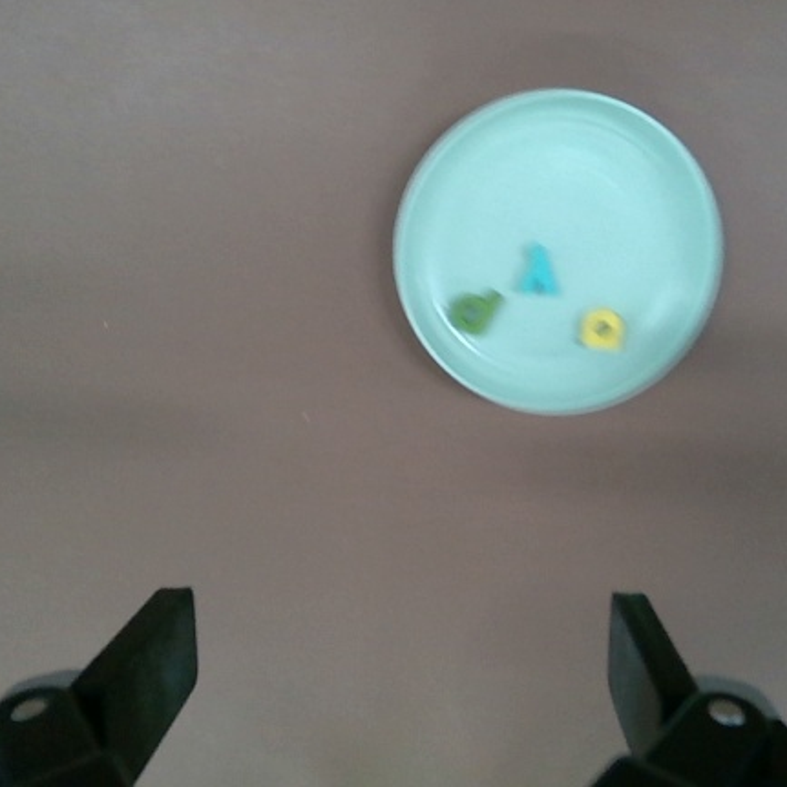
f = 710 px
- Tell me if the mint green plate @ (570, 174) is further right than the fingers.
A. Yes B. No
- A. Yes
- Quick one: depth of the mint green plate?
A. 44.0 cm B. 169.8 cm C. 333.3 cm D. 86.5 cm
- A. 44.0 cm
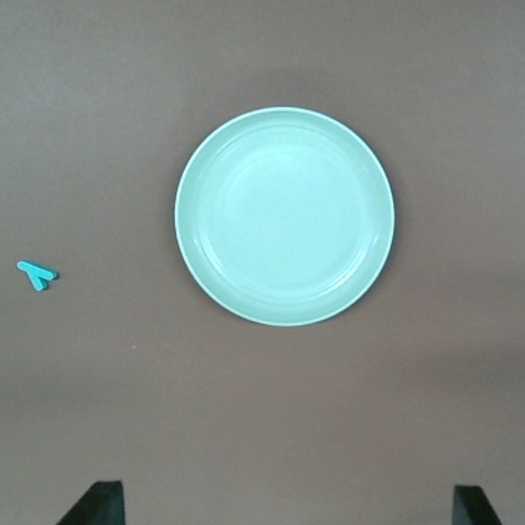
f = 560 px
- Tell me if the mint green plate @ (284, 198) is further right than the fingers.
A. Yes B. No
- B. No
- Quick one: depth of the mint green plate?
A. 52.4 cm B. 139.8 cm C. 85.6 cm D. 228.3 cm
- A. 52.4 cm
